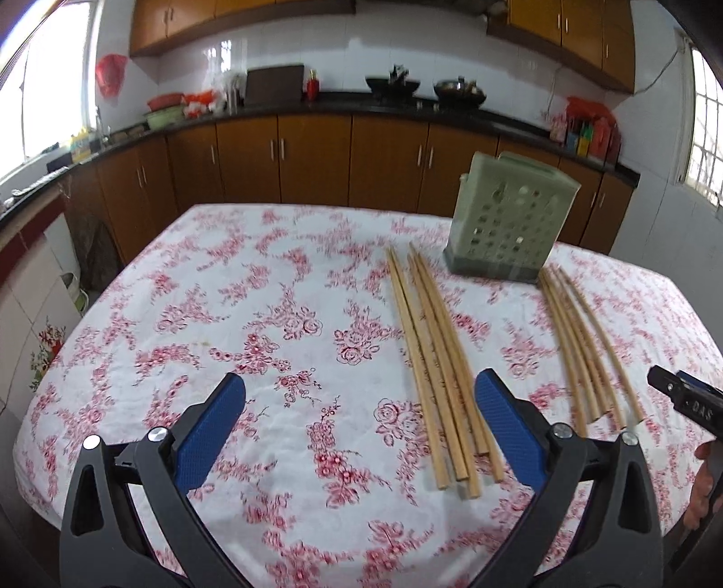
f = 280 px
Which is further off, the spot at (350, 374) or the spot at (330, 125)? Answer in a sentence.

Of the spot at (350, 374) and the spot at (330, 125), the camera is farther from the spot at (330, 125).

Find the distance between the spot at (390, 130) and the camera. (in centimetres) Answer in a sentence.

The distance from the camera to the spot at (390, 130) is 119.0 centimeters.

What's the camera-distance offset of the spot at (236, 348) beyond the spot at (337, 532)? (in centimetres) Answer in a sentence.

Behind the spot at (337, 532), at a greater camera distance, sits the spot at (236, 348), by 9.6 centimeters.

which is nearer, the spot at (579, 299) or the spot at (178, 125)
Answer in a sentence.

In the comparison between the spot at (579, 299) and the spot at (178, 125), the closer to the camera is the spot at (579, 299).

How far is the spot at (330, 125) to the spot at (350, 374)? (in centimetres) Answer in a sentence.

From the spot at (330, 125) to the spot at (350, 374) it is 132.9 centimeters.

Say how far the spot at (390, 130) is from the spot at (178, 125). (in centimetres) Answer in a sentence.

Measured point to point, the spot at (390, 130) and the spot at (178, 125) are 126.5 centimeters apart.

